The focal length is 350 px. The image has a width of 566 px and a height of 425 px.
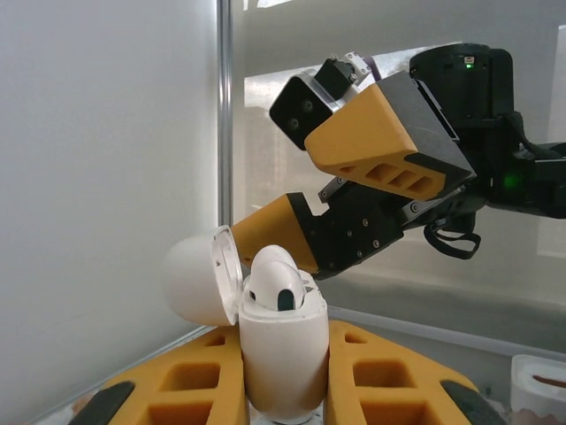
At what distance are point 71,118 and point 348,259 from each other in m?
0.623

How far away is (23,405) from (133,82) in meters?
0.642

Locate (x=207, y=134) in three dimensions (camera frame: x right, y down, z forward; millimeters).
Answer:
(-192, -210, 932)

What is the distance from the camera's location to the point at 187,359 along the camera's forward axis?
0.072m

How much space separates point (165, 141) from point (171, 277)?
80.0cm

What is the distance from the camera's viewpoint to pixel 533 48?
648mm

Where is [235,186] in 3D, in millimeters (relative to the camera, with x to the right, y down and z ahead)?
(-121, -73, 973)

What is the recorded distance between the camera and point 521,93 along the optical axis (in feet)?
2.174

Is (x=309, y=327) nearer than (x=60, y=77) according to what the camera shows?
Yes

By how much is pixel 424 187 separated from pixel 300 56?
0.823 m

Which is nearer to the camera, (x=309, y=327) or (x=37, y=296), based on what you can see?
(x=309, y=327)

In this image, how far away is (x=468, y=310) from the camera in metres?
0.742

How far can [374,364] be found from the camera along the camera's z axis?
0.227 feet

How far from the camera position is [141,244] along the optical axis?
2.578ft

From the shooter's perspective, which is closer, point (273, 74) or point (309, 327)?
point (309, 327)

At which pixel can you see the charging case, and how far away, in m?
[279, 354], 0.071 m

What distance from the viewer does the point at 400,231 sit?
0.209 m

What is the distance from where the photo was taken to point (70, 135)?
0.637 meters
